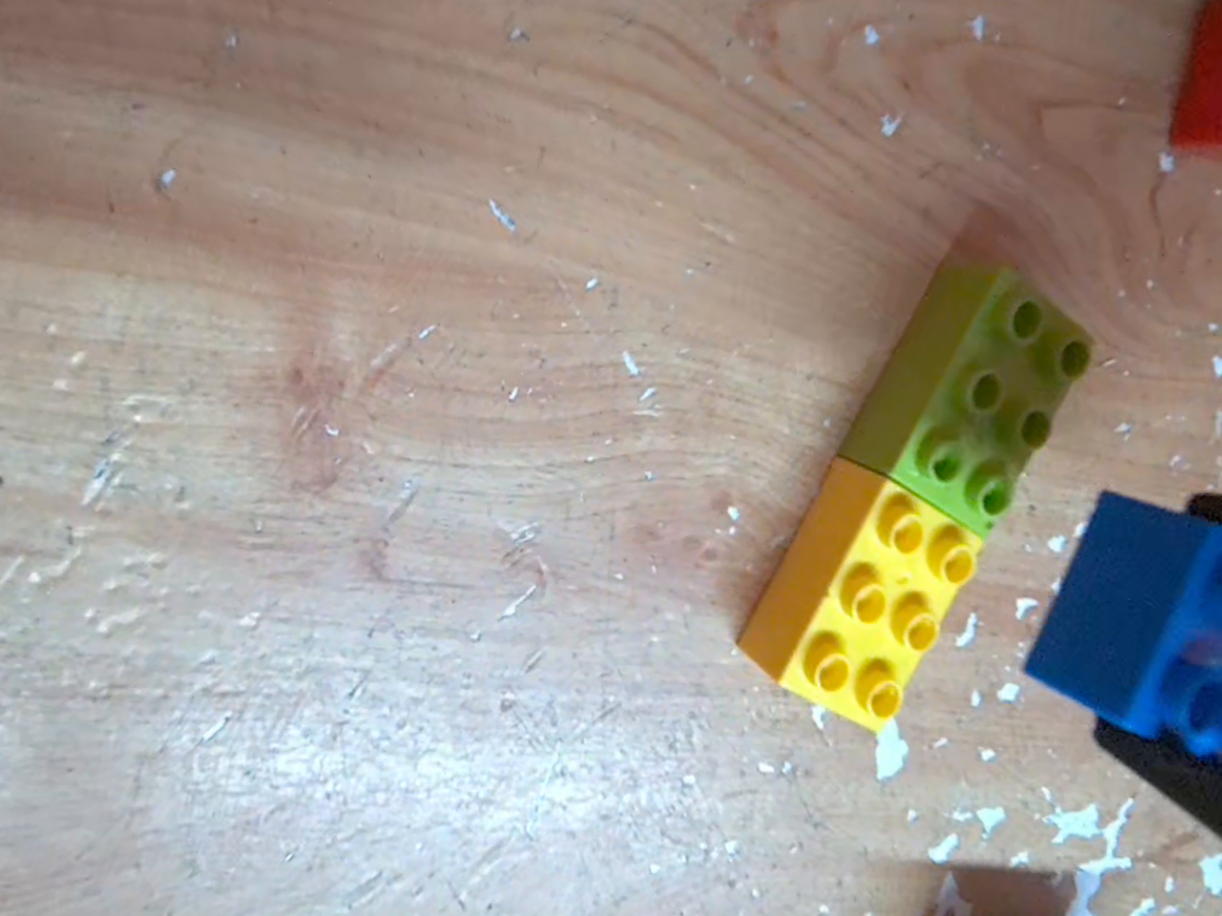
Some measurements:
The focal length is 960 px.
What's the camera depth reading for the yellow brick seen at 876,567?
Around 8.2 inches.
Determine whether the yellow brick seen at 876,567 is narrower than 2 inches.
yes
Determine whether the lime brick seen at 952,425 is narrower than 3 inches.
yes
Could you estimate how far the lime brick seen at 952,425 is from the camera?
8.1 inches, roughly.
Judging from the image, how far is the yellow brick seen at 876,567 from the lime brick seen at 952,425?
Estimated: 1.3 inches.
